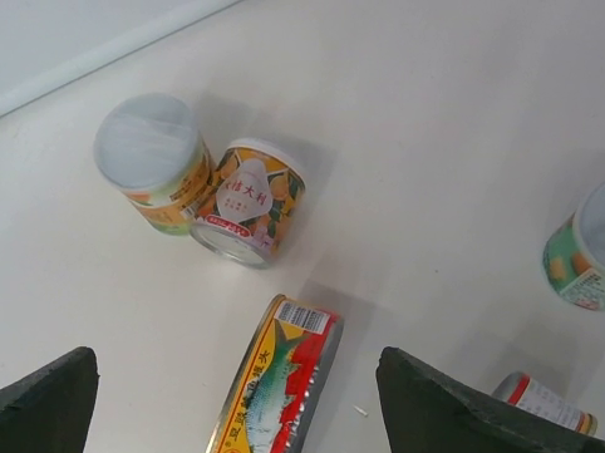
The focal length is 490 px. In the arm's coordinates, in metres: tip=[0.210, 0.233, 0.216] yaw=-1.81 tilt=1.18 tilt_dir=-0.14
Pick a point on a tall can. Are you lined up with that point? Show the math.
Tall can: at (591, 256)
Where the gripper would land if lowered vertically: (295, 395)
Error right in the image ≈ 0.168 m
Error up in the image ≈ 0.072 m
Image right, in the arm's axes = (cos(yaw), sin(yaw)) = (cos(-1.81), sin(-1.81)) = (-0.237, -0.972)
Image up, in the arm's axes = (-sin(yaw), cos(yaw)) = (0.972, -0.237)
Move = error right × image right + error up × image up = 0.168 × (-0.237, -0.972) + 0.072 × (0.972, -0.237) = (0.030, -0.180) m
New position = tip + move = (0.210, 0.233) + (0.030, -0.180) = (0.240, 0.053) m
Distance to move = √(0.030² + (-0.180)²) = 0.182 m
Lined up (within 0.02 m)? 0.182 ≥ 0.02, so no
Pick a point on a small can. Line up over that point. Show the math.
Small can: at (151, 151)
Where the gripper would land if lowered vertically: (295, 395)
Error right in the image ≈ -0.090 m
Error up in the image ≈ 0.164 m
Image right, in the arm's axes = (cos(yaw), sin(yaw)) = (cos(-1.81), sin(-1.81)) = (-0.237, -0.972)
Image up, in the arm's axes = (-sin(yaw), cos(yaw)) = (0.972, -0.237)
Move = error right × image right + error up × image up = -0.090 × (-0.237, -0.972) + 0.164 × (0.972, -0.237) = (0.181, 0.049) m
New position = tip + move = (0.210, 0.233) + (0.181, 0.049) = (0.391, 0.282) m
Distance to move = √(0.181² + 0.049²) = 0.188 m
Lined up already (within 0.02 m)? 0.188 ≥ 0.02, so no
